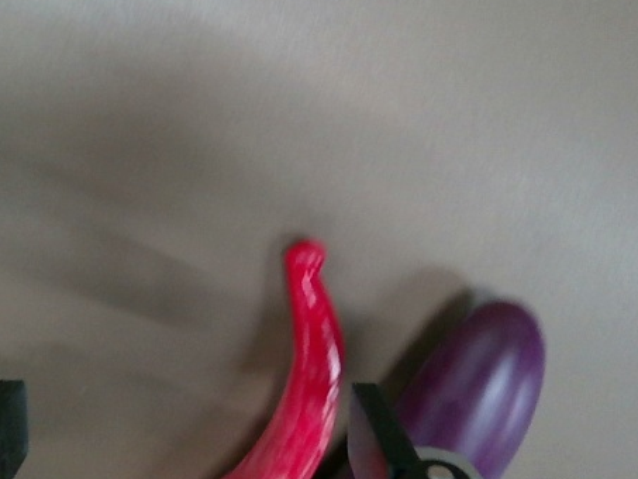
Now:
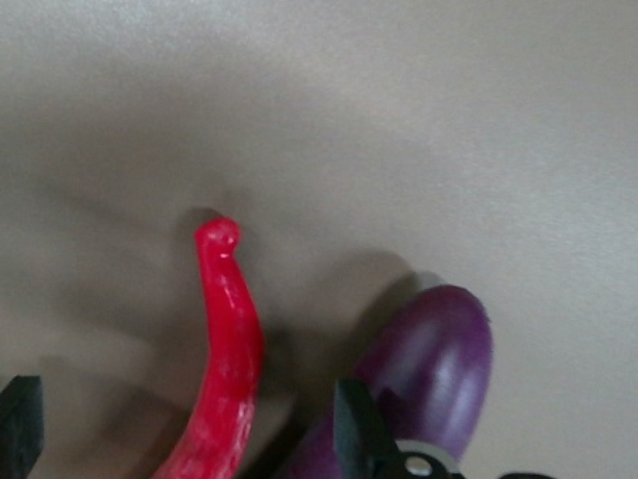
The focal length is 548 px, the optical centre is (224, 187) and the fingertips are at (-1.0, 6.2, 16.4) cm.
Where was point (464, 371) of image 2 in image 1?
[518, 382]
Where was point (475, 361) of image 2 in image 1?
[528, 372]
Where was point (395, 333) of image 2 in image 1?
[455, 344]
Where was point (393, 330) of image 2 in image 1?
[453, 342]
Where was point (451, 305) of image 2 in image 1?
[508, 319]
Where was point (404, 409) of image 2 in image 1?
[460, 417]
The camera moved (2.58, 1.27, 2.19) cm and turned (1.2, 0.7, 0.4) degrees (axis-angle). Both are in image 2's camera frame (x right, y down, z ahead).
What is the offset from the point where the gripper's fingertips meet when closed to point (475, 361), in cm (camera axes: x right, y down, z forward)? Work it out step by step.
Match in image 1: (528, 372)
Lens distortion: small
Corrected for the turn = (528, 372) rotated by (-1.2, -0.7, -0.4) degrees = (523, 381)
Disparity in x = 523 − 475 = 48 px
Pixels from centre = 523 − 224 = 299 px
Depth = (focal length × move right − pixels from centre × move ahead) ÷ disparity = (548 × 2.58 − 299 × 2.19) ÷ 48 = (1413.84 − 654.81) ÷ 48 = 759.03 ÷ 48 = 15.8 cm
Right of the camera = (x − centre x) × depth ÷ focal length = (475 − 224) × 15.8 ÷ 548 = 7.2 cm
Down from the camera = (y − centre y) × depth ÷ focal length = (361 − 187) × 15.8 ÷ 548 = 5.0 cm
Offset = (right, down, depth) − fingertips = (7.2, 5.0, 15.8) − (-1.0, 6.2, 16.4) = (8.2, -1.2, -0.6) cm
Between the fingers? no
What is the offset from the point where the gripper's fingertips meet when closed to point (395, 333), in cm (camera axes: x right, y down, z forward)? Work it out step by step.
Match in image 1: (455, 344)
Lens distortion: small
Corrected for the turn = (455, 344) rotated by (-1.2, -0.7, -0.4) degrees = (450, 354)
Disparity in x = 450 − 395 = 55 px
Pixels from centre = 450 − 224 = 226 px
Depth = (focal length × move right − pixels from centre × move ahead) ÷ disparity = (548 × 2.58 − 226 × 2.19) ÷ 55 = (1413.84 − 494.94) ÷ 55 = 918.9 ÷ 55 = 16.7 cm
Right of the camera = (x − centre x) × depth ÷ focal length = (395 − 224) × 16.7 ÷ 548 = 5.2 cm
Down from the camera = (y − centre y) × depth ÷ focal length = (333 − 187) × 16.7 ÷ 548 = 4.4 cm
Offset = (right, down, depth) − fingertips = (5.2, 4.4, 16.7) − (-1.0, 6.2, 16.4) = (6.2, -1.8, 0.3) cm
Between the fingers? no
